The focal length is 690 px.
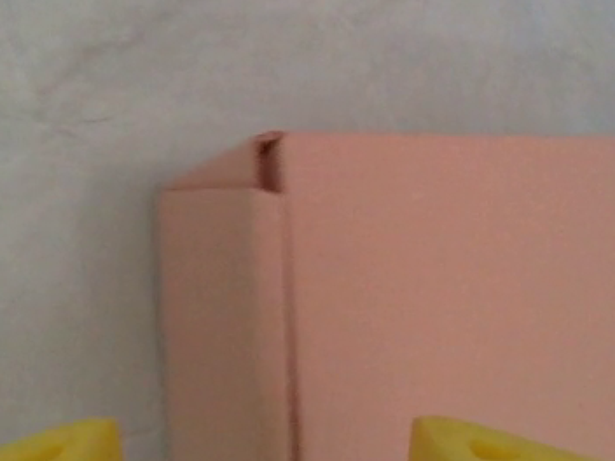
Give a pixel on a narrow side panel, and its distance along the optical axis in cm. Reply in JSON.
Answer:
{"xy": [226, 385], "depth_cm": 12.0}

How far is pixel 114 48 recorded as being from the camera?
13.7 cm

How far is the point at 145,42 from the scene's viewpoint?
0.462 ft

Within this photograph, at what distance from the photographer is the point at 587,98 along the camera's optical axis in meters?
0.242

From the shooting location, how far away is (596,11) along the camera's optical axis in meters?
0.245

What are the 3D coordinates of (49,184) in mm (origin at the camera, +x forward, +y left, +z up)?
(130, 50, 9)

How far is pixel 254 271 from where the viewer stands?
0.111m

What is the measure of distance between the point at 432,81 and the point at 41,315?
123mm

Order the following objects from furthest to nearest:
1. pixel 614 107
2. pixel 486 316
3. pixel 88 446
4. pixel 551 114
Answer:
pixel 614 107 > pixel 551 114 > pixel 486 316 > pixel 88 446

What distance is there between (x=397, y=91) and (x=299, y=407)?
10.1 cm

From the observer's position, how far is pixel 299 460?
11.5 cm

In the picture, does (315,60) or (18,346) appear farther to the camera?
(315,60)

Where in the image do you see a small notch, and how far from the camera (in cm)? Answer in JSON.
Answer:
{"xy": [269, 144], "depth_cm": 11.5}

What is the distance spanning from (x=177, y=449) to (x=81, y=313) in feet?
0.113

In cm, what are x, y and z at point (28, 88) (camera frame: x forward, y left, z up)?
(12.6, 5.3, 2.7)

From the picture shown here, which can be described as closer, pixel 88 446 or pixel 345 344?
pixel 88 446

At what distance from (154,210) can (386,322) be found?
0.054 m

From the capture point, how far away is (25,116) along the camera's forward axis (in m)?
0.126

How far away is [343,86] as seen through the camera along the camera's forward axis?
174 millimetres
